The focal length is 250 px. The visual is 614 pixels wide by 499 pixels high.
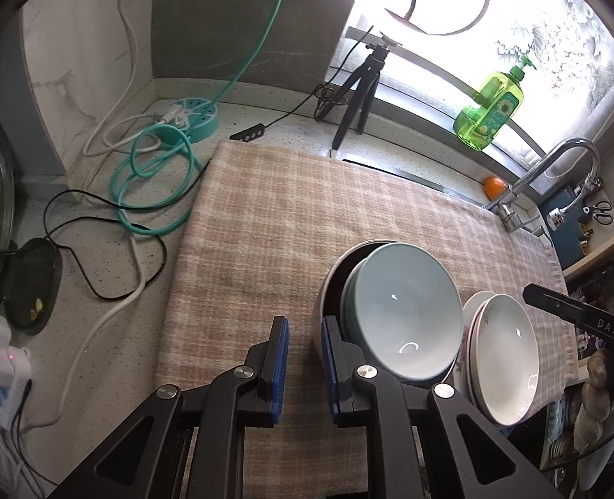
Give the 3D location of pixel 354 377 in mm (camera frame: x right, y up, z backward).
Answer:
(16, -42, -74)

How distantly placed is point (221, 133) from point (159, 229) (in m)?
0.209

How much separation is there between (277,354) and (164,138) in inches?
15.58

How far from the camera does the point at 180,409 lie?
0.059 metres

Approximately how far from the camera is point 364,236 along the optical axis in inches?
12.01

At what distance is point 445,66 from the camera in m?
0.381

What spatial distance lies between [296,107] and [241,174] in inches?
9.04

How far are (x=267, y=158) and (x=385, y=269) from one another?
239 mm

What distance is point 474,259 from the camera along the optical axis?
350 mm

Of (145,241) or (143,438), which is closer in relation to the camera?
(143,438)

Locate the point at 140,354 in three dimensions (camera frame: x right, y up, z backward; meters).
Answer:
(-0.172, -0.107, -0.202)

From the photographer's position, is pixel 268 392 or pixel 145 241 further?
pixel 145 241

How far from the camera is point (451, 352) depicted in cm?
16.2

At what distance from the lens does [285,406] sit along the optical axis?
7.70 inches

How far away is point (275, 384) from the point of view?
0.073 meters

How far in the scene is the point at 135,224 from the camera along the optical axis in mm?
263

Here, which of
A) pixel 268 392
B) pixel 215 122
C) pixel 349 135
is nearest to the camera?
pixel 268 392

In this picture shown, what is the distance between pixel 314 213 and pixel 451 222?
9.61 inches

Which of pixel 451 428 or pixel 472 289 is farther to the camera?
pixel 472 289

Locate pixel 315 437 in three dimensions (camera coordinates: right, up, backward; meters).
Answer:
(0.008, -0.174, -0.187)

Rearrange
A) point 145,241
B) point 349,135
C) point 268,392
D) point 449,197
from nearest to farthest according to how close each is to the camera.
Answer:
point 268,392 → point 145,241 → point 449,197 → point 349,135

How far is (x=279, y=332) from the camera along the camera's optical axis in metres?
0.103

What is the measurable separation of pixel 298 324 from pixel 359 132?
41.8 centimetres
